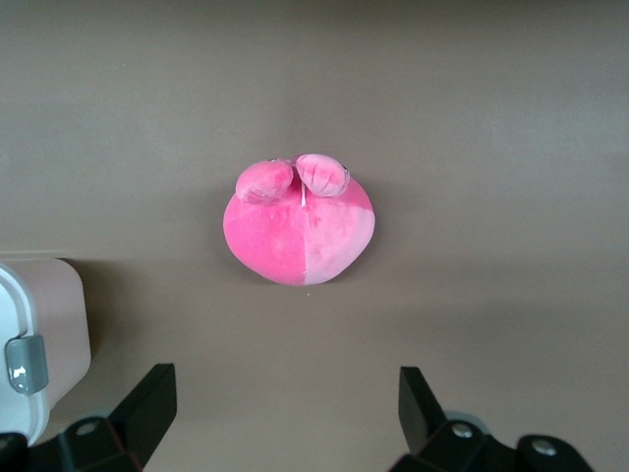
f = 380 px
Q1. To come in line with the gripper, should the box at x=44, y=315 be moved right or left in this photo?
A1. right

Q2. Horizontally in the photo, is the path from the toy at x=300, y=221 to the box at x=44, y=315 to the right or to the left?
A2. left

Q3. Toward the toy at x=300, y=221 in the image: is the box at x=44, y=315 moved up or down?
A3. up

Q4. Will the fingertips stop short of the toy at x=300, y=221 if the gripper is pushed forward 20 cm?
A4. yes

